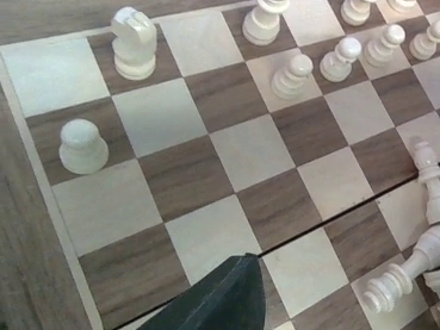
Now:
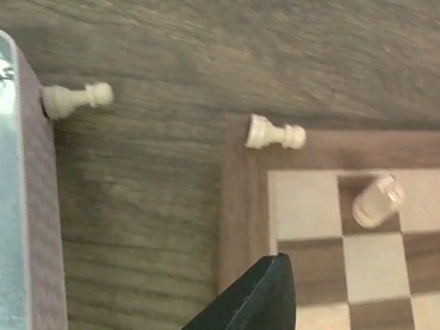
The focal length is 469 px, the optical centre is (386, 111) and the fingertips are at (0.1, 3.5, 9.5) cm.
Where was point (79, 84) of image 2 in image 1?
out of view
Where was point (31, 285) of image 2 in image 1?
out of view
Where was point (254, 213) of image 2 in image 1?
out of view
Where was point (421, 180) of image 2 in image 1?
[193, 22]
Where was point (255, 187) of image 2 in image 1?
out of view
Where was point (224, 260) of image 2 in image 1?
out of view
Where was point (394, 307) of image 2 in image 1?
[192, 149]
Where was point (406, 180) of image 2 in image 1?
[174, 24]
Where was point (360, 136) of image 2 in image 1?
out of view
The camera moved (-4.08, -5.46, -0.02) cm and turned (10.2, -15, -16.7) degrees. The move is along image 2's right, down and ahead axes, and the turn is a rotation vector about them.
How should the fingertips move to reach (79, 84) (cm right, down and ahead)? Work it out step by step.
In image 1: out of view, so can't triangulate
Depth ≈ 23.5 cm
Right of the camera ≈ -15.6 cm
Down from the camera ≈ -1.4 cm
From the fingertips = (right, down, depth) − fingertips = (-15.6, -1.4, 23.5) − (0.1, 3.5, 9.5) = (-15.7, -4.9, 14.0) cm
Would closing now pinch that exact spot? no
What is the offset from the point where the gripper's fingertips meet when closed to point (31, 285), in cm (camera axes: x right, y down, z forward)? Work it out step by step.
In image 1: out of view, so can't triangulate
Depth ≈ 15.5 cm
Right of the camera ≈ -11.9 cm
Down from the camera ≈ 5.8 cm
From the fingertips = (right, down, depth) − fingertips = (-11.9, 5.8, 15.5) − (0.1, 3.5, 9.5) = (-12.0, 2.3, 6.0) cm
Would closing now pinch that exact spot? no
